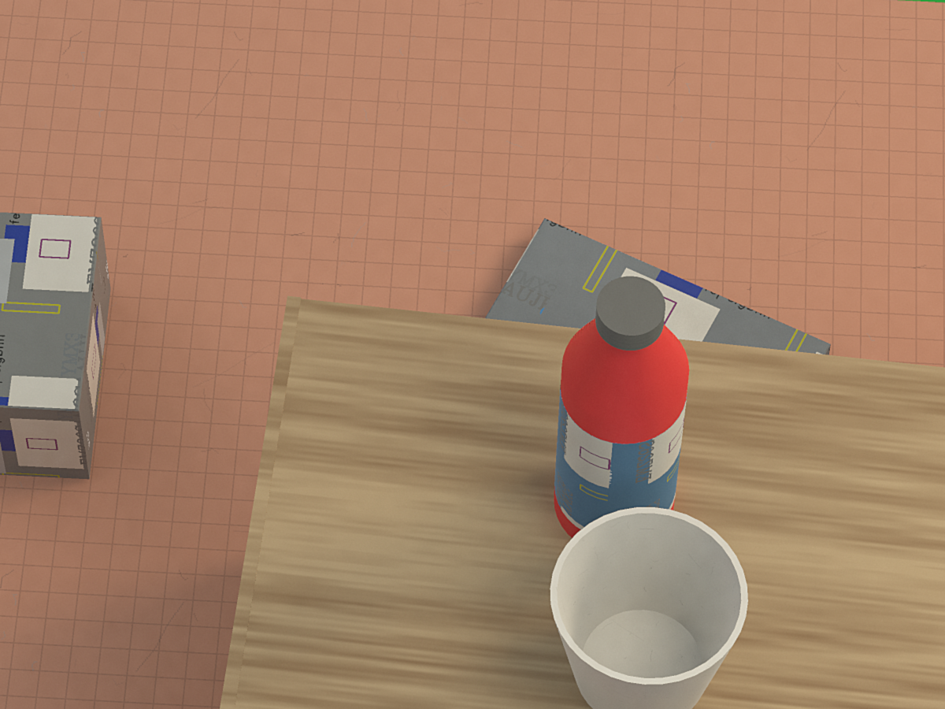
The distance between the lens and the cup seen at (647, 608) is 1.9 m.
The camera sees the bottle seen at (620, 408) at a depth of 1.8 m.
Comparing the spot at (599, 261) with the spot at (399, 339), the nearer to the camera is the spot at (399, 339).
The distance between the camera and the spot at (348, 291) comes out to 2.3 m.
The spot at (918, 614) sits 1.9 m from the camera.
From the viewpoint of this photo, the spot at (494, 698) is 1.8 m away.
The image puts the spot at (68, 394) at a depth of 2.1 m.
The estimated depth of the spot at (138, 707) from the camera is 2.1 m.
